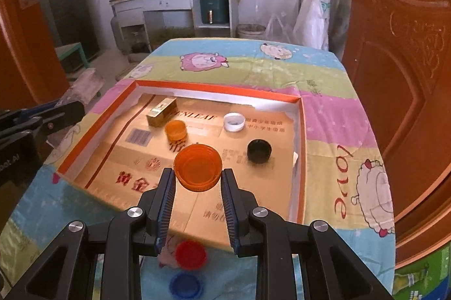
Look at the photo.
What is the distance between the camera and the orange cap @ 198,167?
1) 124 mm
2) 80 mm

1

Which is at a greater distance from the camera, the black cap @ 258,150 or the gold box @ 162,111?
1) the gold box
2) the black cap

1

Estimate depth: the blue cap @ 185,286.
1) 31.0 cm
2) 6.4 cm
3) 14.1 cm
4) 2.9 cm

3

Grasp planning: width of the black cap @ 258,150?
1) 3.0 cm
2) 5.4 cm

1

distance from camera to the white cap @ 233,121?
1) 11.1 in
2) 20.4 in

1

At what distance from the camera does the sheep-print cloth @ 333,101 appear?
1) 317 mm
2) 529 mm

1

